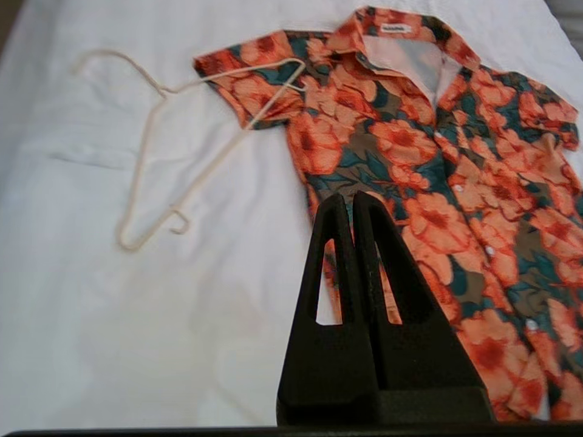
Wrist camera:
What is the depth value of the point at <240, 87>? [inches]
21.7 in
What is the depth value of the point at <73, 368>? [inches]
12.2 in
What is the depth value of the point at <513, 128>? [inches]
26.5 in
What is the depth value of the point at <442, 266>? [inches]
18.5 in
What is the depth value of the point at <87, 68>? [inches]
19.1 in
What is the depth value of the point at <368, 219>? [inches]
4.5 in
